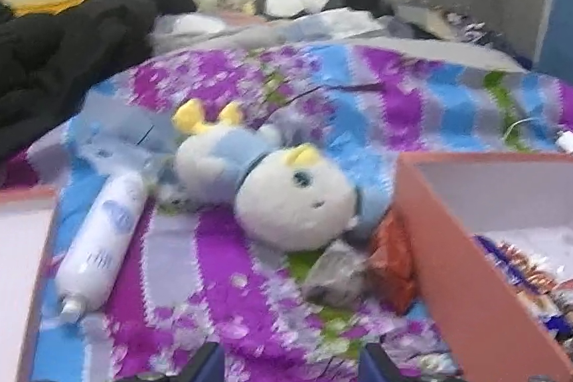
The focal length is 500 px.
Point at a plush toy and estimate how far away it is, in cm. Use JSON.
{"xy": [291, 198], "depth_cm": 53.0}
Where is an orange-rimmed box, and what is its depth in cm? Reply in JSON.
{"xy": [524, 201], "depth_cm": 63.2}
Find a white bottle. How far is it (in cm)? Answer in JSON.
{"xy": [85, 279], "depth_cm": 45.3}
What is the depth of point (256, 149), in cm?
57.8
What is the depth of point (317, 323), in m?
0.490
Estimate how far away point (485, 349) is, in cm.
39.3
